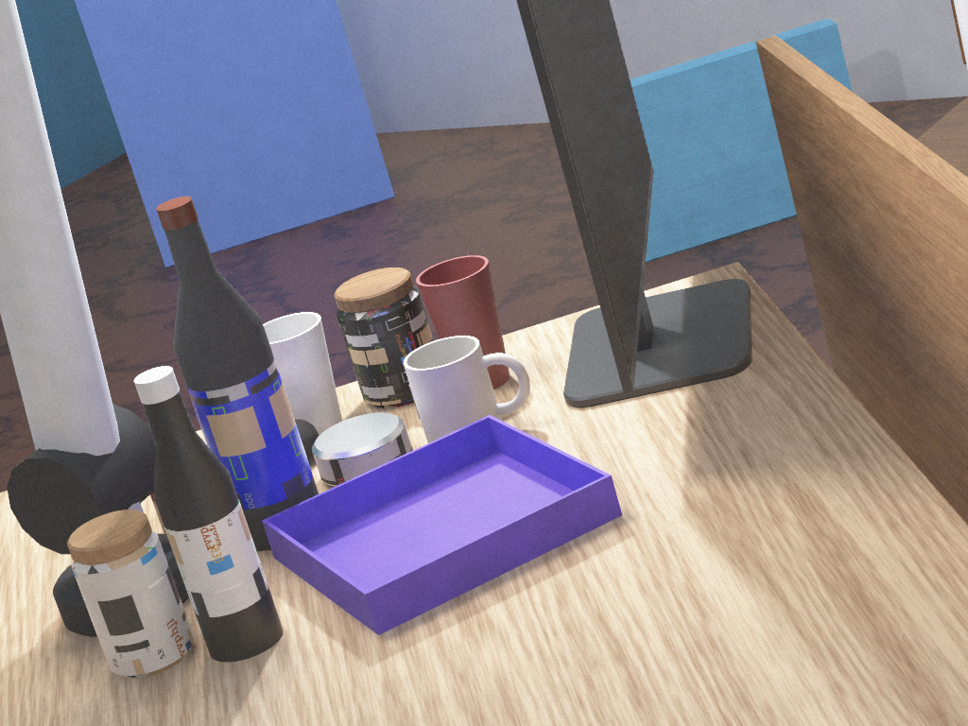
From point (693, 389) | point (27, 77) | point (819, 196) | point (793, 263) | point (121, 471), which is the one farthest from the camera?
point (793, 263)

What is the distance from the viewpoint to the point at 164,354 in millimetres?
4791

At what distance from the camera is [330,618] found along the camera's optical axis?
1.854 meters

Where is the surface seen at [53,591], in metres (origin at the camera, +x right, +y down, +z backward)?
(-0.355, 0.188, -1.968)

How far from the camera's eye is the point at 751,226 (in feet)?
14.826

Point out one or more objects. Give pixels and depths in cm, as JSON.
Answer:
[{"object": "bottle", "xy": [233, 379], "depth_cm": 195.0}]

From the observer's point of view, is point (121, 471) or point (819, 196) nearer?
point (121, 471)

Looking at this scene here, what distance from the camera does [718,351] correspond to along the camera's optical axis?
2.115m

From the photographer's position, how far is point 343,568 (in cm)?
192.5

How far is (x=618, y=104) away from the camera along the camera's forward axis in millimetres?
2237

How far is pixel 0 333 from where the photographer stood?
522.9cm

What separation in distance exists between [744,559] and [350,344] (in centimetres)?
58.1

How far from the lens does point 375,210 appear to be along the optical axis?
17.440 feet

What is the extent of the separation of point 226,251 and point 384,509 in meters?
3.378

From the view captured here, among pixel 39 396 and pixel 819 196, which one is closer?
pixel 39 396

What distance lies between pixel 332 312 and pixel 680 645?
312.7 cm

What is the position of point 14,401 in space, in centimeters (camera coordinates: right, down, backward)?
(-93.7, 7.6, -477.4)

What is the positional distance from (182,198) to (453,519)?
342 mm
